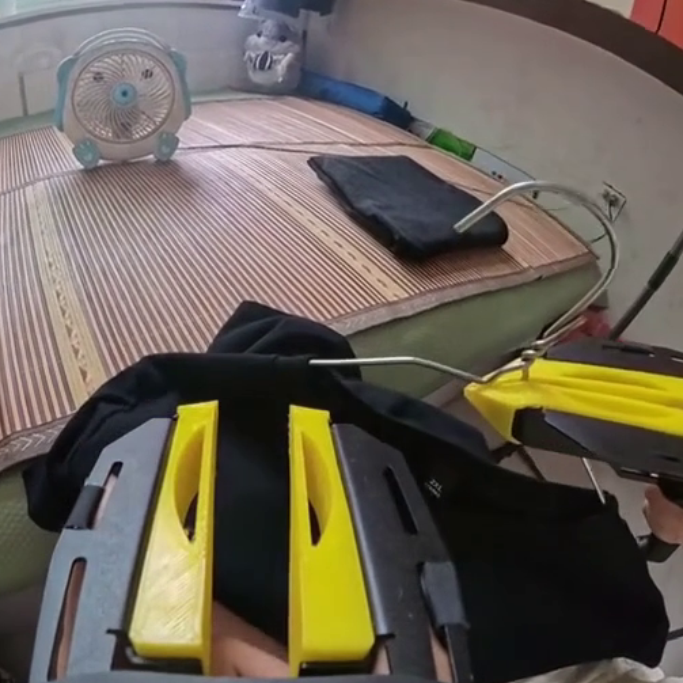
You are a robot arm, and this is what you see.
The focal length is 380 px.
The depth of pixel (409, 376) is 22 inches.
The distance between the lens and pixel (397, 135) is 57 inches.
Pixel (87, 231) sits 21 inches from the camera.
